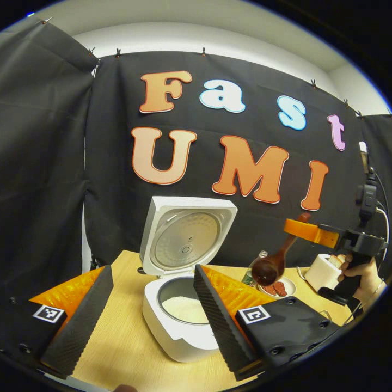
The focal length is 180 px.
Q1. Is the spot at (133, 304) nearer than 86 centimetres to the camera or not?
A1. Yep.

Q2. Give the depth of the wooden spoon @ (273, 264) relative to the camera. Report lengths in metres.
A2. 0.327 metres.

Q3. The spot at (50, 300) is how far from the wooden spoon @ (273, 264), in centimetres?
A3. 38.3 centimetres.

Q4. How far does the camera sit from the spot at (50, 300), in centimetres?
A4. 6.0 centimetres.

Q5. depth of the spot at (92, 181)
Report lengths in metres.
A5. 0.786 metres.

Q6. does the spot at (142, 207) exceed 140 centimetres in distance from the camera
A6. Nope.

